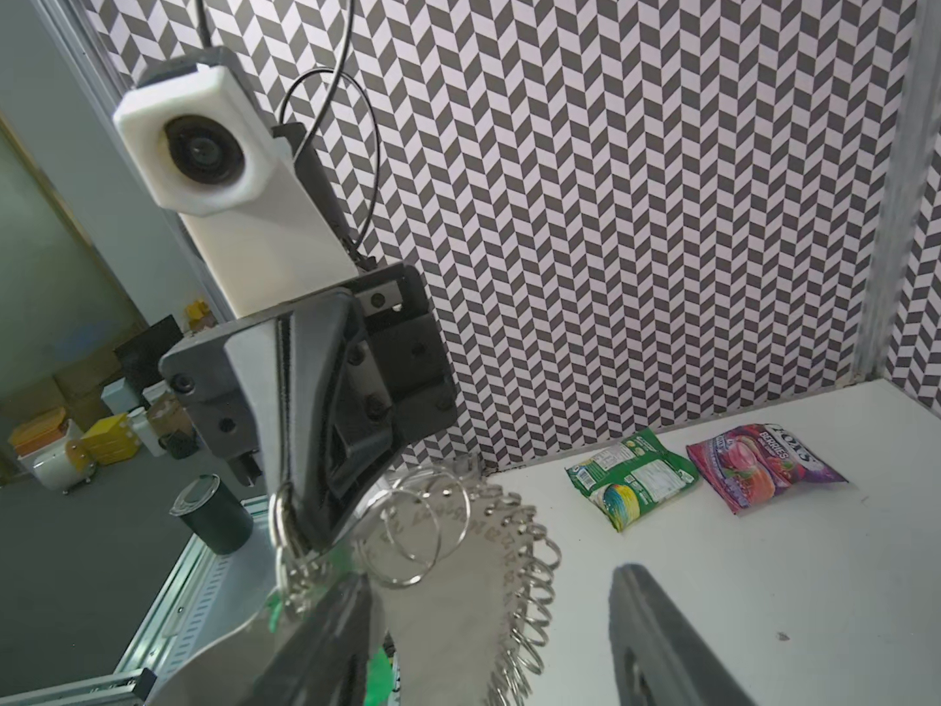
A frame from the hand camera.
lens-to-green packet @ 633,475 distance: 68.0 centimetres
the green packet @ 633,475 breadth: 14.9 centimetres
